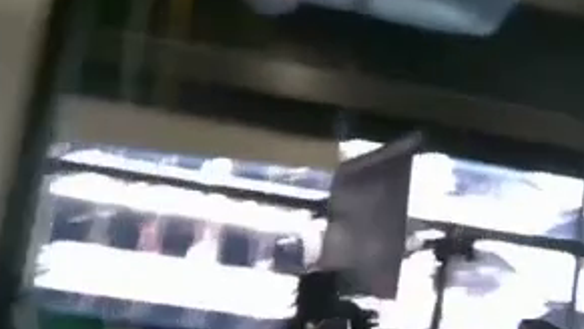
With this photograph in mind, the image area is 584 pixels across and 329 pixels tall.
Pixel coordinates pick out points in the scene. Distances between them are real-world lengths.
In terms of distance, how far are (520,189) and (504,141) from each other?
0.261m

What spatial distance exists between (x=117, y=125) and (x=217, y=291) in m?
0.949

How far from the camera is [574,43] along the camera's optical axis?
3.269 meters

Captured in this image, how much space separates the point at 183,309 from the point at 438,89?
168.5 cm

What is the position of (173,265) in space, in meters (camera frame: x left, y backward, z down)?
(0.581, -3.338, 0.513)

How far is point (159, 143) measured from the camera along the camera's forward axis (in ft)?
10.993

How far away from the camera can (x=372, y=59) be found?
10.773 ft

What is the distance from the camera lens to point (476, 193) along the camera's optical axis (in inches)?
127.97

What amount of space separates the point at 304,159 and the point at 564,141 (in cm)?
133.6

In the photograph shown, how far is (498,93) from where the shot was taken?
324.2cm

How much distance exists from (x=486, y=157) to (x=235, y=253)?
136.5cm

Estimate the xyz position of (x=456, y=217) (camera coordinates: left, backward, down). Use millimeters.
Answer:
(-840, -3242, 269)

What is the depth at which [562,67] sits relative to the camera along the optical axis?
3.254 metres

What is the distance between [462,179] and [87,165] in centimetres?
186.1

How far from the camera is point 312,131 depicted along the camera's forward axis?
133.40 inches

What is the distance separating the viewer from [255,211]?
11.044 feet

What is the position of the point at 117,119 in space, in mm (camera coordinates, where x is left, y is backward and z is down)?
(832, -3354, -209)

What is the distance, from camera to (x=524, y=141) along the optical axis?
323.5cm
